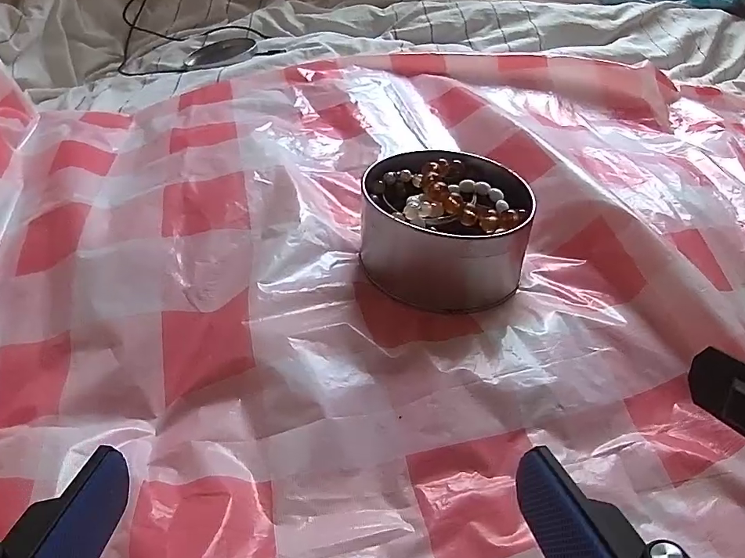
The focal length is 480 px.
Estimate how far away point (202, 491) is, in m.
0.18
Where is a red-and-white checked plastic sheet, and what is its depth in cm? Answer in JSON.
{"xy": [244, 371], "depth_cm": 22.3}
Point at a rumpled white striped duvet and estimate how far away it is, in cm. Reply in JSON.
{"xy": [401, 19], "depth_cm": 63.2}
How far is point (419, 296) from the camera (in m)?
0.25
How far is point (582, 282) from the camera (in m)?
0.25
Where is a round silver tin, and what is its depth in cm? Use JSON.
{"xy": [444, 265], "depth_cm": 22.9}
